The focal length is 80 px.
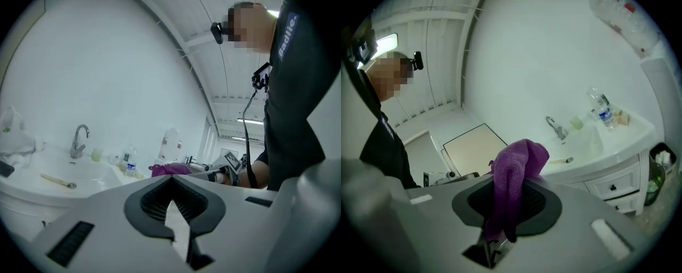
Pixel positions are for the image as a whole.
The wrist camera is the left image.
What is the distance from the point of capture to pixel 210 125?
402.2cm

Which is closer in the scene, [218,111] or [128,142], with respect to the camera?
[128,142]

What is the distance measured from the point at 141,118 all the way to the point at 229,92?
8.813 ft

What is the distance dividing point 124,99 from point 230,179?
0.93 m

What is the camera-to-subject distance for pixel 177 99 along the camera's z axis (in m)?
1.38

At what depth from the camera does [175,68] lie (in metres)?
1.19

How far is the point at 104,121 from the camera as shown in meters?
0.61

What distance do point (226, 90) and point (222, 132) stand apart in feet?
10.61

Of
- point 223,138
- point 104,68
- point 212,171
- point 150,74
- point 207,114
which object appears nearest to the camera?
point 212,171

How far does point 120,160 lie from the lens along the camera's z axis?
0.71 m

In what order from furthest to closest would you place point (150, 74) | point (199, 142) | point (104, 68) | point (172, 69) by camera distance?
point (199, 142), point (172, 69), point (150, 74), point (104, 68)

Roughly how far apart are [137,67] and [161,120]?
28.70 inches

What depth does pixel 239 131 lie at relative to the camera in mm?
4208

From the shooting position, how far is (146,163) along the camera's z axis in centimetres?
106.4

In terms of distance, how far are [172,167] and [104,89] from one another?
82.6cm

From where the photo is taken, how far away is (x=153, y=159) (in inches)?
45.61

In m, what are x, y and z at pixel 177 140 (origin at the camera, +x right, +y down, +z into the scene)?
(0.092, 0.046, 1.150)

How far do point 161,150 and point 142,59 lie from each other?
1.22 m

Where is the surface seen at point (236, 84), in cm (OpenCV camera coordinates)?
(176.1, -139.1, 163.4)

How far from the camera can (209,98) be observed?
240.0 cm

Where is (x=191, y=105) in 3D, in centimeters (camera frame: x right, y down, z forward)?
(50.2, -72.2, 183.8)

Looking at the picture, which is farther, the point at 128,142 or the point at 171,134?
the point at 171,134

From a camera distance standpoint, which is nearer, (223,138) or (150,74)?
(150,74)
